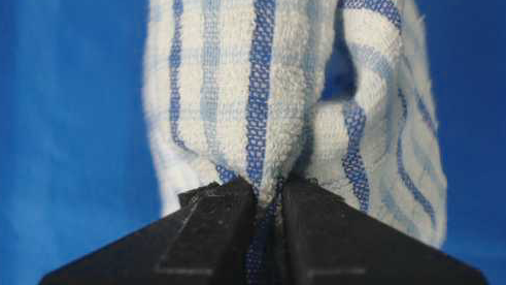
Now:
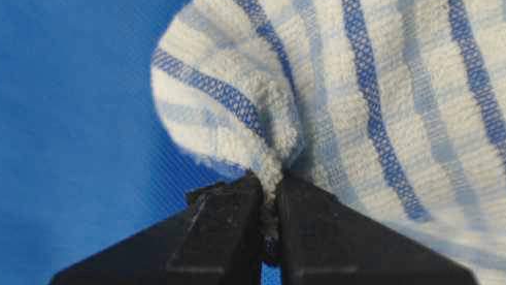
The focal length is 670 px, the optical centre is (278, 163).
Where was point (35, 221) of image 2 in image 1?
out of view
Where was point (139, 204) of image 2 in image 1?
out of view
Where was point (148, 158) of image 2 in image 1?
out of view
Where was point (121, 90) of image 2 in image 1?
out of view
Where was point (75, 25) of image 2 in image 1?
out of view
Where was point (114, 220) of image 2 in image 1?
out of view
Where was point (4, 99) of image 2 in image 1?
out of view
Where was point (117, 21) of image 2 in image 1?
out of view
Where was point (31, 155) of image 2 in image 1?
out of view
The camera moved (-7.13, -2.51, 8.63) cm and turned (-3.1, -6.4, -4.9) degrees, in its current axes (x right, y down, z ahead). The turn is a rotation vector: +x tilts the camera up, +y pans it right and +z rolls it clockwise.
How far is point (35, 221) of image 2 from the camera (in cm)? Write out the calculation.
In image 1: out of view, so can't triangulate
Estimated depth ~ 20.3 cm
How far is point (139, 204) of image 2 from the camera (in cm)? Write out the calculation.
In image 1: out of view, so can't triangulate
Estimated depth ~ 20.4 cm
